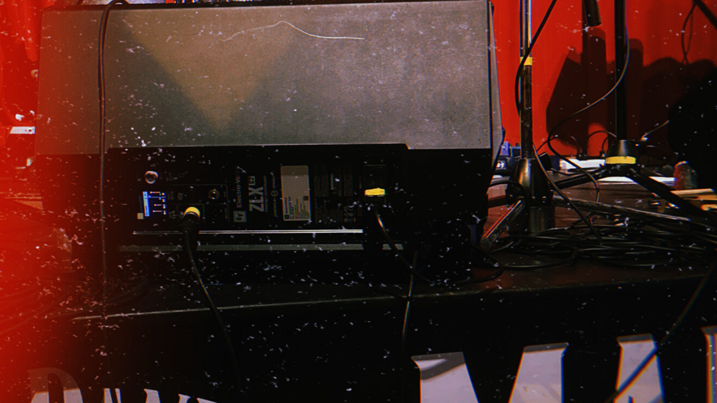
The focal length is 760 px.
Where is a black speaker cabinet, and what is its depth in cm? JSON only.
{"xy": [269, 122], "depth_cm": 112.2}
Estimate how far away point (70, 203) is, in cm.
116.6
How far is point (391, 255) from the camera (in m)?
1.146
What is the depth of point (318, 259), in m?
1.129
